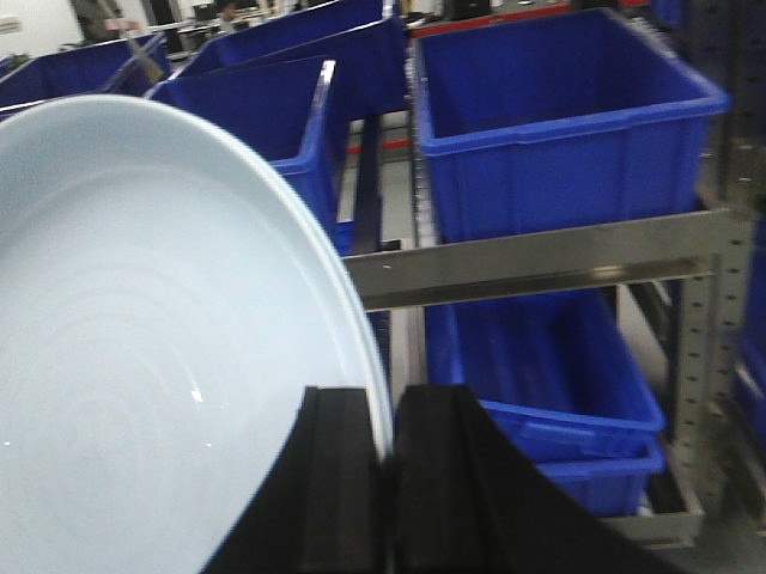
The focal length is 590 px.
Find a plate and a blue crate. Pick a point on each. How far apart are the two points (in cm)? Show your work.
Plate: at (176, 295), depth ≈ 16.0 cm
Blue crate: at (563, 95), depth ≈ 119.9 cm
Offset in the image plane ≈ 55.3 cm
Depth offset = 119.9 − 16.0 = 103.9 cm
Total distance = √(offset in the image plane² + depth offset²) = √(55.3² + 103.9²) = 117.7 cm
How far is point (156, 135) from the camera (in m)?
0.15
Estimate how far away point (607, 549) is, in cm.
6.6
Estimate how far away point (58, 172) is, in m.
0.16
